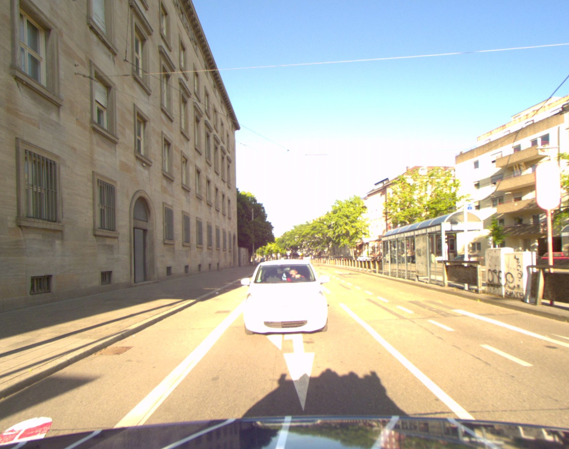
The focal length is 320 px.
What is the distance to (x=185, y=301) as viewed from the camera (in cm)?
1165

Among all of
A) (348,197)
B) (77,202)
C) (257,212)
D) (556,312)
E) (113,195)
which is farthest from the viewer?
(348,197)

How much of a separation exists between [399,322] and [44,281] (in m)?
10.5

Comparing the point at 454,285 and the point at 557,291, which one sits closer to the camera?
the point at 557,291

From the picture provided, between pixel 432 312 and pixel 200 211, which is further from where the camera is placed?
pixel 200 211

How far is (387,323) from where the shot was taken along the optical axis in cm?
720

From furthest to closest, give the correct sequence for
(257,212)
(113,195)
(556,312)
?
(257,212), (113,195), (556,312)

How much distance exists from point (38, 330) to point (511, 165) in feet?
149

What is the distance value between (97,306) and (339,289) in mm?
10039

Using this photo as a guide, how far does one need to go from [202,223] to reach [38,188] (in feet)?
54.8

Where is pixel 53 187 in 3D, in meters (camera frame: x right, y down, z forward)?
(-7.18, -1.12, 10.18)

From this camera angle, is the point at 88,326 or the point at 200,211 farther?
the point at 200,211

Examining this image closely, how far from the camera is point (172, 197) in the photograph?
67.4 feet

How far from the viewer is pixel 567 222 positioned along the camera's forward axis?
31.6 m

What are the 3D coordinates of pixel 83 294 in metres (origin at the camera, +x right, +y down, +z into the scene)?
(-7.17, 2.54, 11.27)

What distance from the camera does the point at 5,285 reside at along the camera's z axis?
27.1 ft

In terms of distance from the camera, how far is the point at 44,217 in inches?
391

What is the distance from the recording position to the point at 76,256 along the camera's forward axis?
437 inches

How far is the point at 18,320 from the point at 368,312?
9.08 meters

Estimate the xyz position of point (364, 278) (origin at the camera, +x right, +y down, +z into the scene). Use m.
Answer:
(5.28, 3.58, 20.48)

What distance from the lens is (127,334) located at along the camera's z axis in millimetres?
6772

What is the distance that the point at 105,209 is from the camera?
43.1 feet

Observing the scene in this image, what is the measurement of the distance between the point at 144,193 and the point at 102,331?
35.6 feet
